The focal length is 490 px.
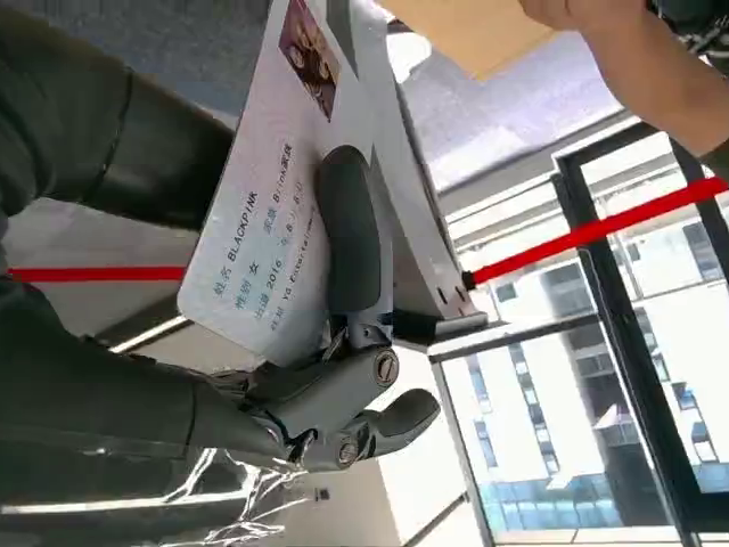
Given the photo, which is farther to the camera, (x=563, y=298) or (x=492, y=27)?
(x=563, y=298)

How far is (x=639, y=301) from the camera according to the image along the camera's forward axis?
2.89 metres

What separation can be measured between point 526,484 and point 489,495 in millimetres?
283

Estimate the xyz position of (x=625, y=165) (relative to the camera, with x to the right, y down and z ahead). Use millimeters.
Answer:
(1516, -626, 2896)

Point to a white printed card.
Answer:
[260, 194]

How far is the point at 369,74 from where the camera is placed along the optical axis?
1.32 meters

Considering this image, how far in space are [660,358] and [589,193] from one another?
1028mm

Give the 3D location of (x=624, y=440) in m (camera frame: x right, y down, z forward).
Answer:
(1.542, 0.992, 2.943)

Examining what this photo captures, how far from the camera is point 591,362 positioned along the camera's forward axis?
3.07m

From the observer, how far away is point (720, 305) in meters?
2.67

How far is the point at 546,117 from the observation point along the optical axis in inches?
99.58

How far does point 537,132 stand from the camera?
8.780 ft

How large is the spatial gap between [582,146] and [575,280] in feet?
2.69

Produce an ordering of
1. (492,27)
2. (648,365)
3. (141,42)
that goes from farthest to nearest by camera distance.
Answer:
(648,365) → (141,42) → (492,27)

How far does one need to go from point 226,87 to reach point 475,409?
2.74 m

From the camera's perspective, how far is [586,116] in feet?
8.66

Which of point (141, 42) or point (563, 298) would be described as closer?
point (141, 42)

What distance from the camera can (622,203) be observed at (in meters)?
2.96
